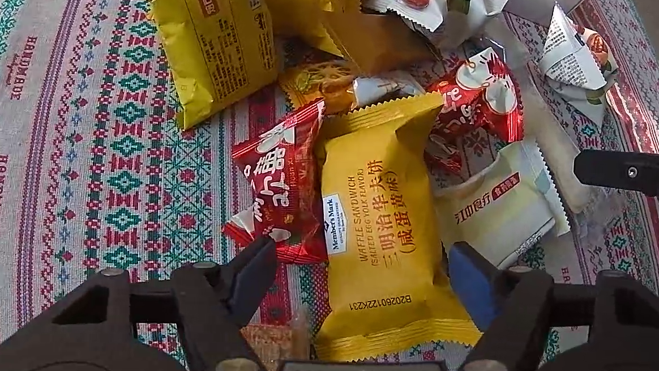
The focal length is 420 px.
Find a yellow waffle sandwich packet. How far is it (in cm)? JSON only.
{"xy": [381, 216], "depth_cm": 15.7}
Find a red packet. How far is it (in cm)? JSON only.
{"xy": [279, 187], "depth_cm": 16.4}
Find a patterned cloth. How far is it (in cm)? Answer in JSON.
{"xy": [36, 102], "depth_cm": 16.4}
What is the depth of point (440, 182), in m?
0.223
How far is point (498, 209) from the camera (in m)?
0.215
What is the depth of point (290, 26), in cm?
21.0
